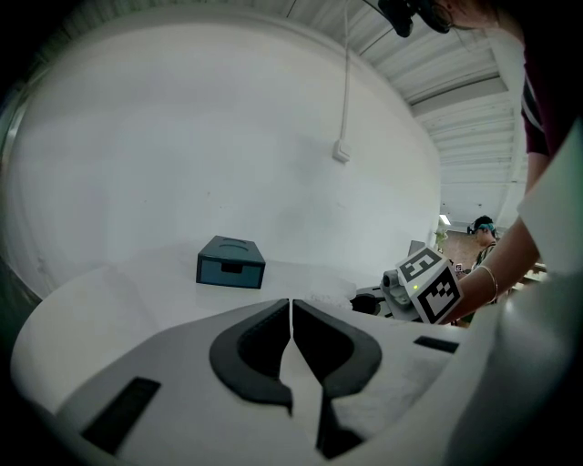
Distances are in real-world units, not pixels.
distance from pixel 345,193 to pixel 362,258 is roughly 0.40m
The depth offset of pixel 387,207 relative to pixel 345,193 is 0.15m.
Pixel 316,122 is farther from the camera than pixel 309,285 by 0.15m.
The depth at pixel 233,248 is 0.37m.
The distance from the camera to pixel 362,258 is 0.78m.
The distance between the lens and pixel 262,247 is 0.55m.
